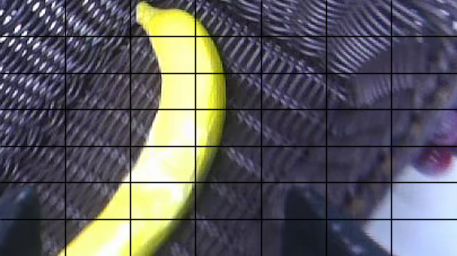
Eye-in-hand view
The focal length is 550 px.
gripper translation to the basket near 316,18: right 81 mm, up 4 mm, forward 171 mm
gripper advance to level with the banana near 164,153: 159 mm
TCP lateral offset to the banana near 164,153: right 5 mm
